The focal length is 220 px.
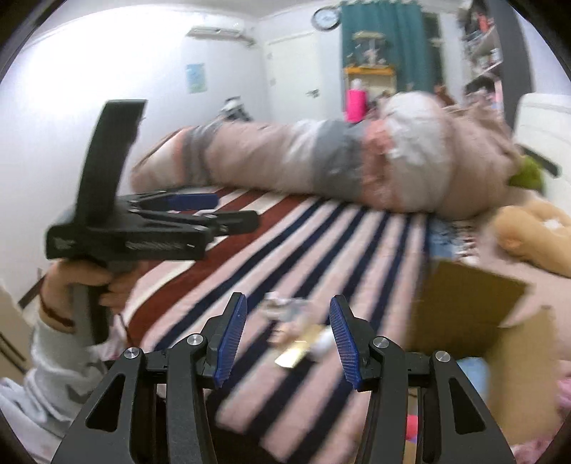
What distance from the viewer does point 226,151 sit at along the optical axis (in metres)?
0.706

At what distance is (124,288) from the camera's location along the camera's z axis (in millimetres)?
143

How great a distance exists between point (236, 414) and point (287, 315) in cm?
18.0

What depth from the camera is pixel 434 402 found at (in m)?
0.044

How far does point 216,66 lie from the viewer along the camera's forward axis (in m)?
2.062

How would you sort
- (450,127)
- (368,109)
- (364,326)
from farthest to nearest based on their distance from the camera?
(368,109) → (450,127) → (364,326)

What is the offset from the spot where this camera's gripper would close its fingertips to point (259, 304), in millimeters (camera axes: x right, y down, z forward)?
(-45, 70, 244)

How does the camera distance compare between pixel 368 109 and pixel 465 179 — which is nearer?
pixel 465 179

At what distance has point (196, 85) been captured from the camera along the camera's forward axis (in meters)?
1.995

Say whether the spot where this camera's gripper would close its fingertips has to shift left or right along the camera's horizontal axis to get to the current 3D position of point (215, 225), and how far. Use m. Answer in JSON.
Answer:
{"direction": "left", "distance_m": 0.050}

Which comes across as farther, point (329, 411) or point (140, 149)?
point (140, 149)

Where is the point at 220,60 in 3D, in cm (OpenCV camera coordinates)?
(-86.5, -243.2, 205.8)

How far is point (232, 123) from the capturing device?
2.443 ft

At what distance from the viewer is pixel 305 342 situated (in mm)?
292

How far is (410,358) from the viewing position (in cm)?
6.6

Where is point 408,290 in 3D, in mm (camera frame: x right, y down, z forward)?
(231, 88, 360)

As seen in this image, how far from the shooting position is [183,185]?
0.878 meters

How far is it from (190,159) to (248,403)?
838 millimetres

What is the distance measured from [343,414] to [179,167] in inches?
36.64

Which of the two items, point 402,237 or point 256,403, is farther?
point 402,237

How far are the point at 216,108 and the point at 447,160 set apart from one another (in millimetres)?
2810

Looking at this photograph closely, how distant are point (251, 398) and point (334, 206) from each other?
0.560m

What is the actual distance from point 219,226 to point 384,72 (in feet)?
9.268

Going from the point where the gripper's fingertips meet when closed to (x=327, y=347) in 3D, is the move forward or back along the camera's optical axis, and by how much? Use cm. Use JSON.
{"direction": "forward", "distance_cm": 15.3}

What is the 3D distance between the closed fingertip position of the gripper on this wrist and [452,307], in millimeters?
195

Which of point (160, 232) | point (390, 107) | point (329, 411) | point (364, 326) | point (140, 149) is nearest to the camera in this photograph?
point (364, 326)

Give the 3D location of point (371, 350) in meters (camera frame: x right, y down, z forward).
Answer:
(0.033, 0.041, 0.072)
